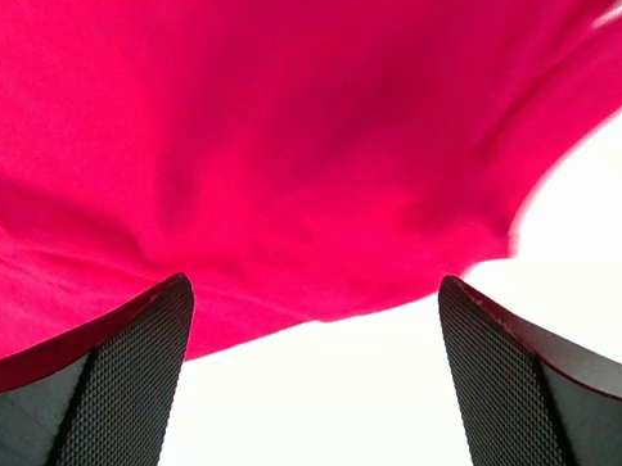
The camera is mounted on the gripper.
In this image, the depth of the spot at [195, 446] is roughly 26.6 centimetres.
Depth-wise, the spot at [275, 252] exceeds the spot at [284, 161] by 2.4 centimetres.
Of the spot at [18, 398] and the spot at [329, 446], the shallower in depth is the spot at [18, 398].
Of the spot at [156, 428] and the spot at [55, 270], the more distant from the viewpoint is the spot at [55, 270].
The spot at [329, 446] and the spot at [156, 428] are 18.1 centimetres apart.
